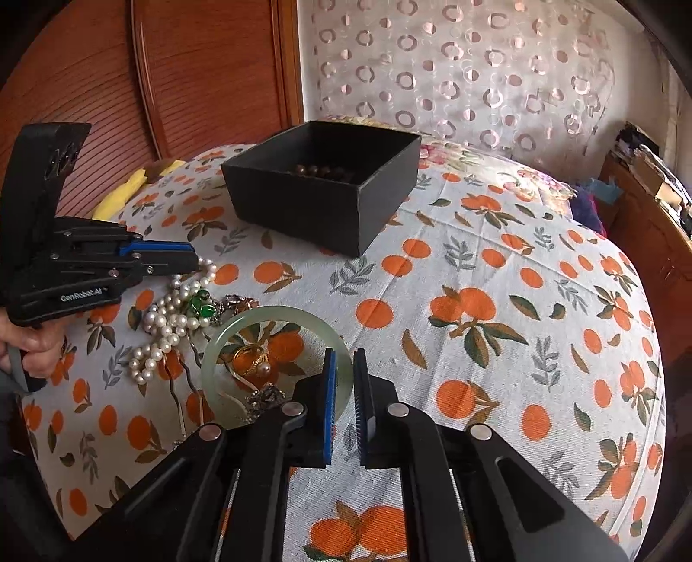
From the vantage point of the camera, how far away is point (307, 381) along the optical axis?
9.5 centimetres

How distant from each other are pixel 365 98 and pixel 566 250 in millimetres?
2114

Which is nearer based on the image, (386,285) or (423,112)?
(386,285)

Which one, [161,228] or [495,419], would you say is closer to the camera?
[495,419]

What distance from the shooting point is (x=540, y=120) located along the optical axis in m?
1.182

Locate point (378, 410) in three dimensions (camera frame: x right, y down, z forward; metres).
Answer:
(0.011, 0.039, 0.081)

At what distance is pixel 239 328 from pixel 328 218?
8.8cm

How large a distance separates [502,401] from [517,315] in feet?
0.203

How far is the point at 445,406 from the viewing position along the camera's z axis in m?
0.117

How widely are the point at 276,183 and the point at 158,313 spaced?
0.396 ft

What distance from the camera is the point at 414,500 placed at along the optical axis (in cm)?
4.4

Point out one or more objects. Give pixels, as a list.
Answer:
- bangle (277, 313)

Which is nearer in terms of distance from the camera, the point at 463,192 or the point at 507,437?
the point at 507,437

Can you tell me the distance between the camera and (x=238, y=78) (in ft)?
2.558

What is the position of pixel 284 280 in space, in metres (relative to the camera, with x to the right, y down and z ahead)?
(-0.040, -0.007, 0.174)

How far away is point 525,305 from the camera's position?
15.3 centimetres

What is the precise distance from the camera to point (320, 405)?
0.269 ft

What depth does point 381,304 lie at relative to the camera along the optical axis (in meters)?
0.159
